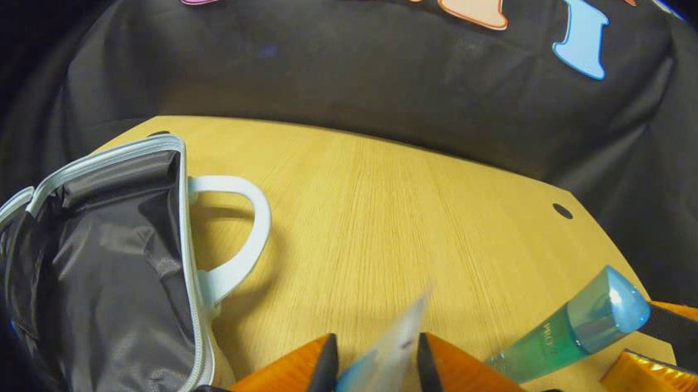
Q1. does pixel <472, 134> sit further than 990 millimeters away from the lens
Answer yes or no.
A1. no

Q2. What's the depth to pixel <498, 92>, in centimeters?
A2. 40.5 centimeters

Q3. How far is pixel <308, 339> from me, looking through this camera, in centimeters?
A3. 15.7 centimeters

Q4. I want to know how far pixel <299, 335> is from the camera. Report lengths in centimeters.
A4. 15.8 centimeters

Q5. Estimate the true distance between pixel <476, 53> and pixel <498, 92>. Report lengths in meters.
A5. 0.095 meters

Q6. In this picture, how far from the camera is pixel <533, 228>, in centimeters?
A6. 32.6 centimeters

